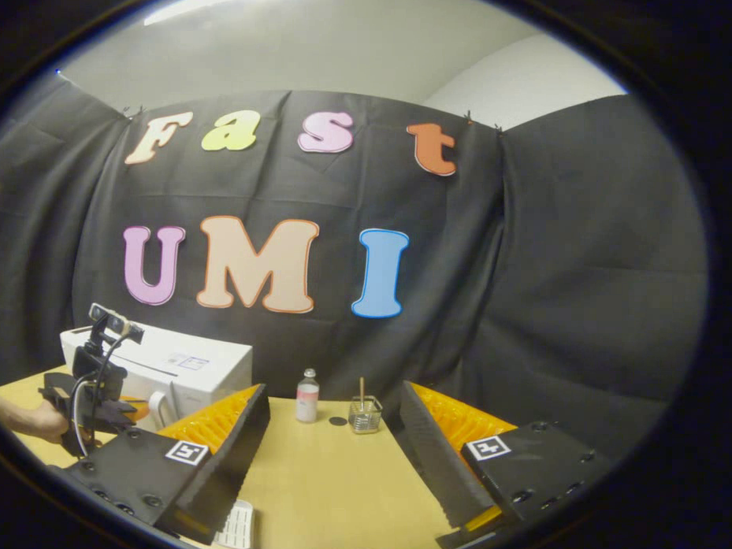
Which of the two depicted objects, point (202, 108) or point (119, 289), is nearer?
point (119, 289)

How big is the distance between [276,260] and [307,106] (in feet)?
2.278

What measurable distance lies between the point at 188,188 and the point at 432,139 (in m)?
0.905

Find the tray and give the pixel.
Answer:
(239, 527)

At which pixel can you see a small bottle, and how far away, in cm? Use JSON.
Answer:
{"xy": [306, 395], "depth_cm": 61.4}

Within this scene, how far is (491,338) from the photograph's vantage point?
2.638 ft

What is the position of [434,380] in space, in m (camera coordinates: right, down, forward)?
(0.274, 0.450, 0.865)

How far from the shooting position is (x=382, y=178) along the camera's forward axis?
0.789 m

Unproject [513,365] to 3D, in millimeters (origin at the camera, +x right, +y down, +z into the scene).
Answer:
(493, 326, 677)

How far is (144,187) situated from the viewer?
59.8 centimetres

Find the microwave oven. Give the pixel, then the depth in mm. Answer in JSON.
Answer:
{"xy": [198, 367], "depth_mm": 392}

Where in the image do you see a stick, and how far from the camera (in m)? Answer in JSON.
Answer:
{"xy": [362, 390], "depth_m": 0.690}

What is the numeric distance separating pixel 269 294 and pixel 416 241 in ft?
1.665

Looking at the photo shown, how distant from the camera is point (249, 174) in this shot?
70.1cm

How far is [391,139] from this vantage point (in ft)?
2.623

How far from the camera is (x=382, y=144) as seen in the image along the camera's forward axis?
0.793m

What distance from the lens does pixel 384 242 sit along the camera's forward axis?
0.799 meters

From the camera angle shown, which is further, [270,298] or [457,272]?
[457,272]

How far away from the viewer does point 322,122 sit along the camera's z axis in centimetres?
76.1

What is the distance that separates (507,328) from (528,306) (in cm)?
12.3
